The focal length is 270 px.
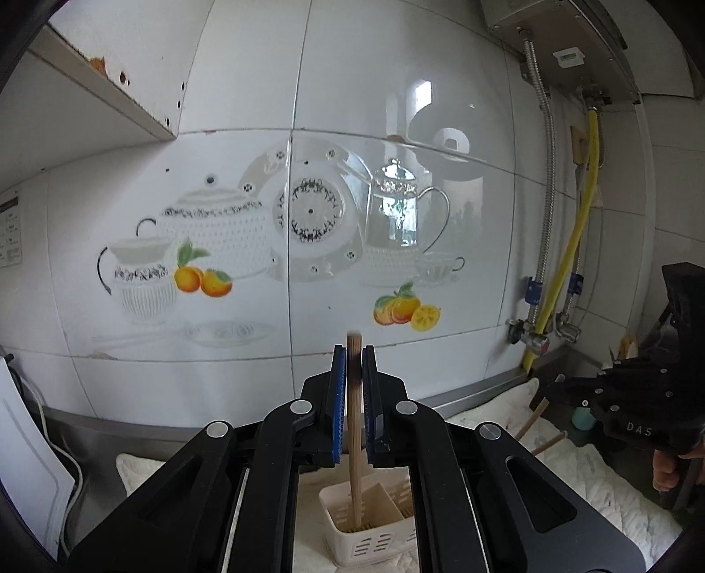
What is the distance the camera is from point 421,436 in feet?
0.22

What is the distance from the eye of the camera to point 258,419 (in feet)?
1.04

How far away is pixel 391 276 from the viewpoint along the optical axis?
12.71 inches

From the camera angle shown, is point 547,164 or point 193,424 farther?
point 547,164

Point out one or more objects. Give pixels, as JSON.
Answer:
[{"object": "white slotted holder", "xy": [375, 536]}, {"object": "quilted cloth", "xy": [586, 467]}]

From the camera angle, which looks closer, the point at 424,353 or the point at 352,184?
the point at 352,184

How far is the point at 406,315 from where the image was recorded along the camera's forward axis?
1.131 feet

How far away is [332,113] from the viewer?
25.0 centimetres

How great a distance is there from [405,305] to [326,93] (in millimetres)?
271

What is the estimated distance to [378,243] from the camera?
306mm

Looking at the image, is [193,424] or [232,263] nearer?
[232,263]

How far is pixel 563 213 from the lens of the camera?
1.362 feet

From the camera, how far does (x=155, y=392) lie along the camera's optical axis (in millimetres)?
259

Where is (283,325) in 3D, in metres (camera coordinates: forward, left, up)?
(0.295, 0.081, -0.045)

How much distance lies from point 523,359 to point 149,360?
64.2cm

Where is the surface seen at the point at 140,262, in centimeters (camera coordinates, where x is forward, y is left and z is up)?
(22.2, 23.0, 2.4)

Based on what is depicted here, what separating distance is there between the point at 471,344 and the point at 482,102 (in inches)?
14.89

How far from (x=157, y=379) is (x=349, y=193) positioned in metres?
0.32
